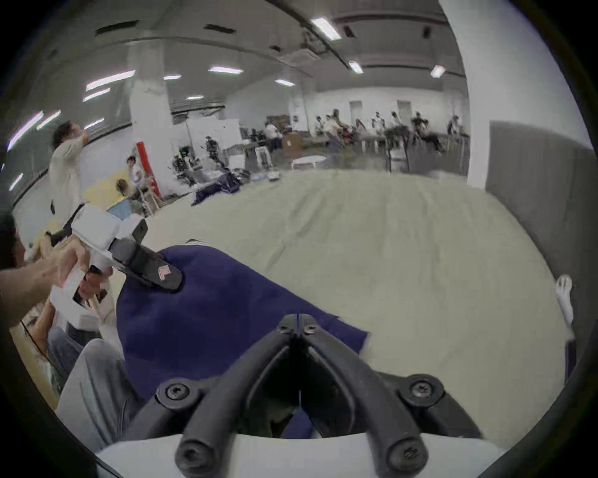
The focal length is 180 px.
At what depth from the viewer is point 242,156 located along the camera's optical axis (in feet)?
3.417

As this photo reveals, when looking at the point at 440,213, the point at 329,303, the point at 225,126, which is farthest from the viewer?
the point at 225,126

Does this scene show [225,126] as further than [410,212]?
Yes

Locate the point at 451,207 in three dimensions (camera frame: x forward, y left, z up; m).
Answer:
(0.450, -0.519, 0.109)

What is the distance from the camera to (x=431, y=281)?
9.93 inches

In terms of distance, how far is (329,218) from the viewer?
1.594 feet

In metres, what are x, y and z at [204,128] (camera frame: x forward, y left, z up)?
(4.194, 2.867, 3.357)

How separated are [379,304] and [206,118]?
628.5 cm

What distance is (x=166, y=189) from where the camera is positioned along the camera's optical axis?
353.5cm

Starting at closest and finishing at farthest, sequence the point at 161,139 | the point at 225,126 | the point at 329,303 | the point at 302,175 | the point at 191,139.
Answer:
the point at 329,303
the point at 302,175
the point at 161,139
the point at 191,139
the point at 225,126

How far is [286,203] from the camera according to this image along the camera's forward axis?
2.036 feet

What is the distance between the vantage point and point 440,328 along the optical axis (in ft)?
0.593

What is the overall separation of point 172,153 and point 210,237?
4.638 metres

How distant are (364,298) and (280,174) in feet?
3.069

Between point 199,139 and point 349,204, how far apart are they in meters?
5.478

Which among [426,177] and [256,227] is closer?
[256,227]

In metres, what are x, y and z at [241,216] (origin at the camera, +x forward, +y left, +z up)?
(0.590, 0.200, 0.078)

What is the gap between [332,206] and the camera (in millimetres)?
551

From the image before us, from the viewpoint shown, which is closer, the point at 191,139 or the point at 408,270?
the point at 408,270

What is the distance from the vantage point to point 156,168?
3.192 metres

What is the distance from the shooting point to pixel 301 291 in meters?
0.292

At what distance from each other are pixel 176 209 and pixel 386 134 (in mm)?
2950

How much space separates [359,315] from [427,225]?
1.071 ft
